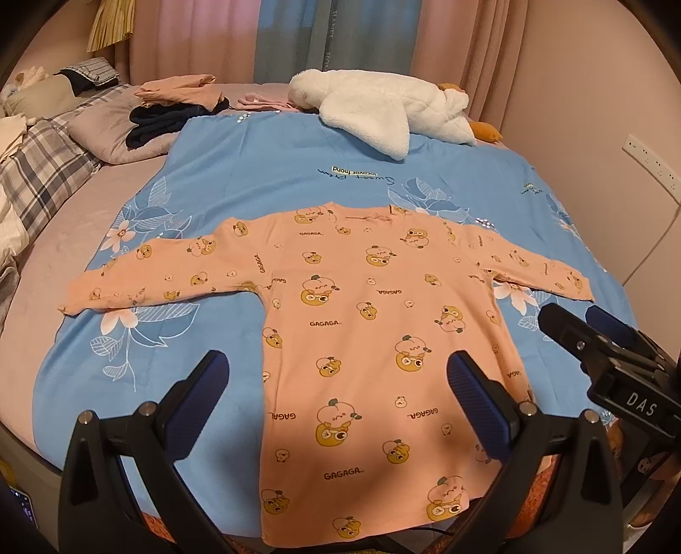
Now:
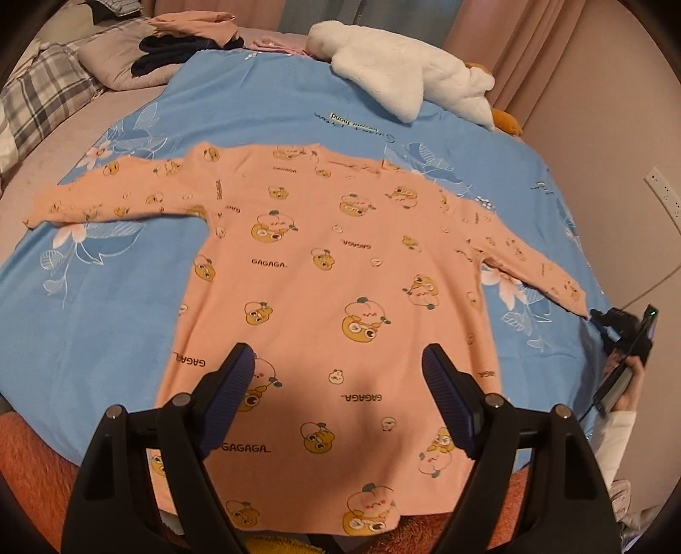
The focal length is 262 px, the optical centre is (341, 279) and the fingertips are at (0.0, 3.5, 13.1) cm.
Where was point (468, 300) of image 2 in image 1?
[488, 317]
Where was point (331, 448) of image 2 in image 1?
[408, 457]
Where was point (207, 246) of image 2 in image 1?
[269, 318]
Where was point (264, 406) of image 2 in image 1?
[352, 437]
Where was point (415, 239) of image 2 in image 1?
[434, 275]
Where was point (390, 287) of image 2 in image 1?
[425, 322]
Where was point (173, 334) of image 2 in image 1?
[262, 398]
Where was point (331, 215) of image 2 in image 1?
[362, 270]
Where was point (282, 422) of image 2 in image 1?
[367, 446]
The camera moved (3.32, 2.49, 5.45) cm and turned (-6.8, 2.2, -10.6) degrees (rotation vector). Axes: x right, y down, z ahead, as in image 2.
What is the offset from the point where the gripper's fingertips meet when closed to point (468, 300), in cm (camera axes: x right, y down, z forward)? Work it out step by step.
In image 1: (488, 317)
Lens distortion: too large to triangulate
Depth: about 26.8 cm
Right of the camera: about 14.2 cm
Down from the camera: about 2.3 cm
From the fingertips = (right, down, depth) - fingertips = (14.2, 2.3, 26.8) - (0.0, 3.5, 13.1) = (14.2, -1.2, 13.7) cm
Between the fingers? no
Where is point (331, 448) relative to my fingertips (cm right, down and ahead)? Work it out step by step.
In image 1: (408, 457)
Lens distortion: too large to triangulate
Depth: about 16.5 cm
Right of the camera: about -0.8 cm
Down from the camera: about 12.5 cm
From the fingertips = (right, down, depth) - fingertips = (-0.8, 12.5, 16.5) - (0.0, 3.5, 13.1) = (-0.8, 9.0, 3.4) cm
Between the fingers? no
